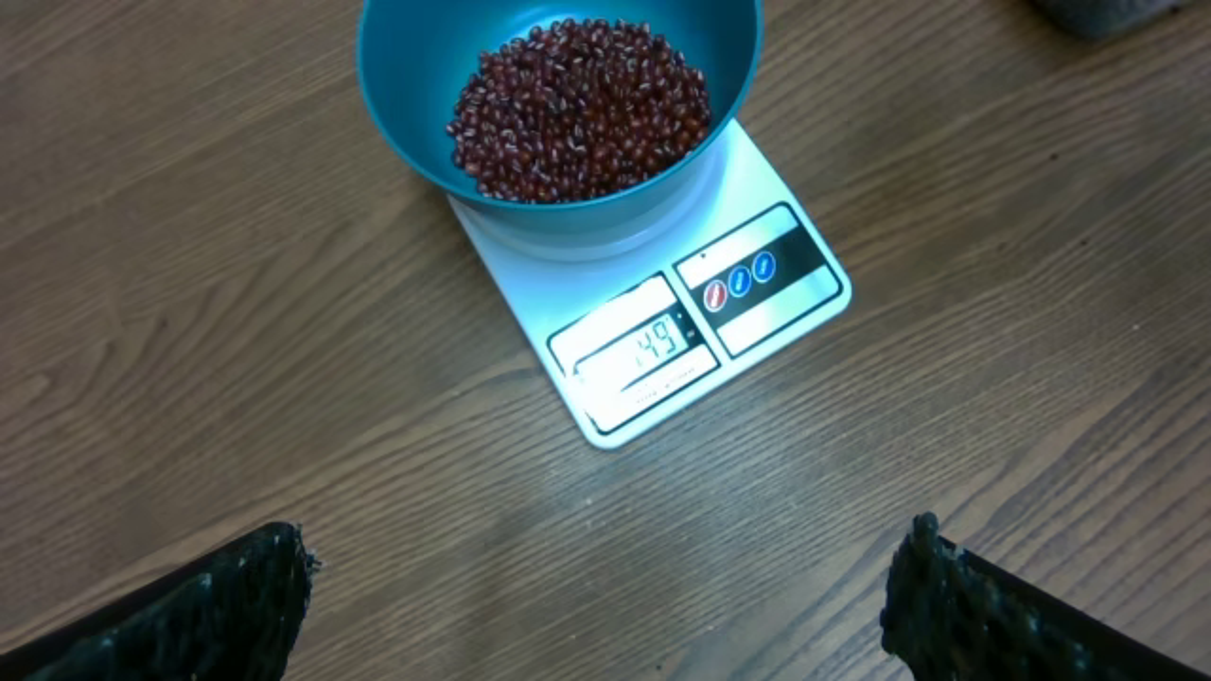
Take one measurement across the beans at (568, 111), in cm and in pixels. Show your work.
True size ~ 12.7 cm
Edges: (455, 140), (705, 78)
Size in the image = sqrt((705 - 455)**2 + (140 - 78)**2) = 258 px
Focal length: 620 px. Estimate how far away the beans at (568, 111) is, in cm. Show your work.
Depth = focal length * true size / size in the image = 620 * 12.7 / 258 = 30.5 cm
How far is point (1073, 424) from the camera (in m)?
0.297
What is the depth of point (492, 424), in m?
0.317
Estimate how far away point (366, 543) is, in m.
0.306
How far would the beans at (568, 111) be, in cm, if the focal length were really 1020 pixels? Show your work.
Depth = focal length * true size / size in the image = 1020 * 12.7 / 258 = 50.2 cm
